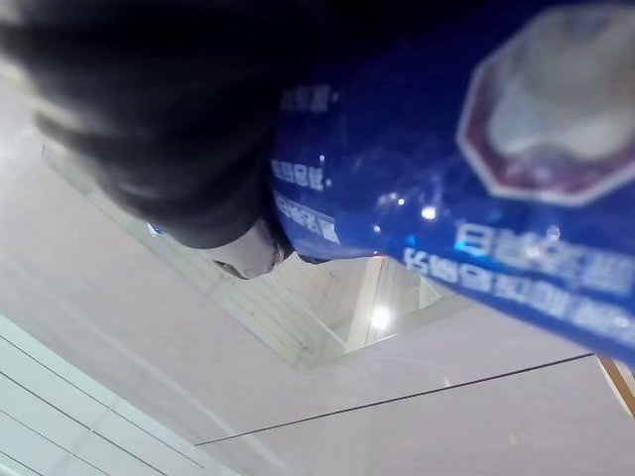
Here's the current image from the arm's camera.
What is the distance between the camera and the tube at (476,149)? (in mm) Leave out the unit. 44
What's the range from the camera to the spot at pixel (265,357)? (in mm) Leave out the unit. 751
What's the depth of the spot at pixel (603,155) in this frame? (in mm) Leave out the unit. 35
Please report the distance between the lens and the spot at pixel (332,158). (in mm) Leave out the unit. 62
